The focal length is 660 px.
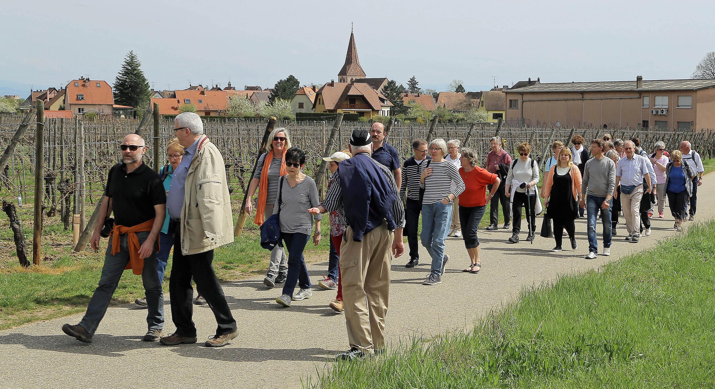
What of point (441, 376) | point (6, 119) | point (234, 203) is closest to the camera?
point (441, 376)

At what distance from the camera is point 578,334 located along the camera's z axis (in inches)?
211

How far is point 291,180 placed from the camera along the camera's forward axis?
23.0 feet

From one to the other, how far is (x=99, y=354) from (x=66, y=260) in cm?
435

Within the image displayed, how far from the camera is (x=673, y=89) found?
5675 centimetres

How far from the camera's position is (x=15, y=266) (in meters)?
8.30

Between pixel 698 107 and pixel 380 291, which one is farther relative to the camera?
pixel 698 107

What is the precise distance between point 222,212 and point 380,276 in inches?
52.6

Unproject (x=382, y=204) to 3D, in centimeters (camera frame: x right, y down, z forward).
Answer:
(19, 7, 506)

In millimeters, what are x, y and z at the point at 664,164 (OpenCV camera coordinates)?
(6331, -612, 13695)

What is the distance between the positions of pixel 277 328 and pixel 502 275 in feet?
12.0

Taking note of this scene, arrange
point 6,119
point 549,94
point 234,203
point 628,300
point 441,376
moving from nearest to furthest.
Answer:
point 441,376 < point 628,300 < point 234,203 < point 6,119 < point 549,94

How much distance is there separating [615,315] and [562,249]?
15.7 feet

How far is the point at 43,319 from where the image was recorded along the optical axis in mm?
5996

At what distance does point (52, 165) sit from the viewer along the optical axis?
16.1 metres

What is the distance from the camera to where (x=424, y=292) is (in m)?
7.42

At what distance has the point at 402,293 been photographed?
7344mm

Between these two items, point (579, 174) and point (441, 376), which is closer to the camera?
point (441, 376)

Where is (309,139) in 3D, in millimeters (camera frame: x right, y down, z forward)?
(-1973, -2280, 27547)

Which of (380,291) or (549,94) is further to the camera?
(549,94)

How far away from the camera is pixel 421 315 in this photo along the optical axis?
643cm

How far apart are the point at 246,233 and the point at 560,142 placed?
569 cm

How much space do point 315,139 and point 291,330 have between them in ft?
70.5
